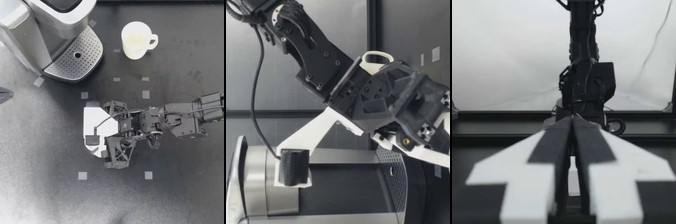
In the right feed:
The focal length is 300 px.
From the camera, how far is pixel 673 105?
37.86 inches

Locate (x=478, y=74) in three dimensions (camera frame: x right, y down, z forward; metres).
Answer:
(-0.271, -0.122, 0.961)

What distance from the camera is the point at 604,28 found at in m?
0.904

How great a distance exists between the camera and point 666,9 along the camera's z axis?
879mm

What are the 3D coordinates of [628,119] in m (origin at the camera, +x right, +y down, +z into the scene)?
(0.203, 0.023, 0.937)

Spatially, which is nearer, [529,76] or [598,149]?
[598,149]

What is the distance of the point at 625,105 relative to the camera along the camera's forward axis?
3.291 ft

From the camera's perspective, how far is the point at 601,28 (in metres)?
0.904

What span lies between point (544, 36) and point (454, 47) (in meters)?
0.277

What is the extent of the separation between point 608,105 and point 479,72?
1.426 feet

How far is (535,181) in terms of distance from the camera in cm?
6.2

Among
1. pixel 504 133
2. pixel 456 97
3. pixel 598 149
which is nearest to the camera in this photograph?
pixel 598 149

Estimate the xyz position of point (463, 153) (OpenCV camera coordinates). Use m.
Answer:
(-0.245, 0.102, 0.734)

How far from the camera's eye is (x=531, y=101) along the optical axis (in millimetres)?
1002

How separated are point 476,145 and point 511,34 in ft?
1.179

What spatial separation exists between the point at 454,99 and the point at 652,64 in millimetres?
650

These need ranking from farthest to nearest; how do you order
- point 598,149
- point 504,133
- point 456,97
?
point 456,97 → point 504,133 → point 598,149

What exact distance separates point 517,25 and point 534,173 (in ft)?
2.939

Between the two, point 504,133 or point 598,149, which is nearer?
point 598,149

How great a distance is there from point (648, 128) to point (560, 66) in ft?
1.104

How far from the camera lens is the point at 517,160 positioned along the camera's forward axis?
0.234 ft

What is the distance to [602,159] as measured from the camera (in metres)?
0.071
